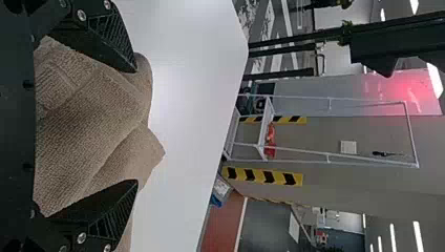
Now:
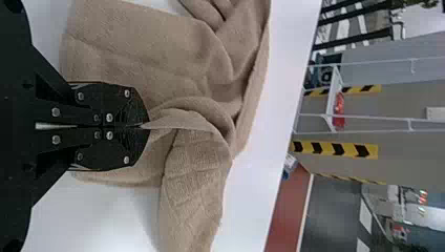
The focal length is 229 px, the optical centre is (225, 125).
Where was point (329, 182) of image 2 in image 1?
[262, 202]
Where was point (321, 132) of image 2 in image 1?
[254, 160]
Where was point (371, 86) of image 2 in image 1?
[298, 117]
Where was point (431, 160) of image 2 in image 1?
[344, 189]
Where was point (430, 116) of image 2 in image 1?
[343, 148]
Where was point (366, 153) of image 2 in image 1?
[293, 182]
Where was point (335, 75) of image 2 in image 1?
[267, 106]
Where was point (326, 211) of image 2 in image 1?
[259, 231]
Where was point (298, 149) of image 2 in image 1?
[232, 176]
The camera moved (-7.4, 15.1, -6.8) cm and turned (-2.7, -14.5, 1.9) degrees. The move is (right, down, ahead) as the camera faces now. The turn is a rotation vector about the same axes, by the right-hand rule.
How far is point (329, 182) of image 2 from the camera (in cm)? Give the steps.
Match in image 1: (262, 202)
Lens distortion: small
Without the rotation = (262, 202) rotated by (2.7, 14.5, -1.9) degrees = (327, 193)
Shift in y = 193 - 182 = 11 px
Pixels from centre = 193 - 125 = 68 px
Depth = (focal length · move down - pixels from centre · move ahead) / shift = (229 · 15.1 - 68 · (-6.8)) / 11 = (3457.9 - (-462.4)) / 11 = 3920.3 / 11 = 356.4 cm
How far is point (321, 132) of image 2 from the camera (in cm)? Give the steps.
Match in image 1: (254, 160)
Lens distortion: small
Without the rotation = (254, 160) rotated by (2.7, 14.5, -1.9) degrees = (317, 149)
Shift in y = 149 - 132 = 17 px
Pixels from centre = 149 - 125 = 24 px
Depth = (focal length · move down - pixels from centre · move ahead) / shift = (229 · 15.1 - 24 · (-6.8)) / 17 = (3457.9 - (-163.2)) / 17 = 3621.1 / 17 = 213.0 cm
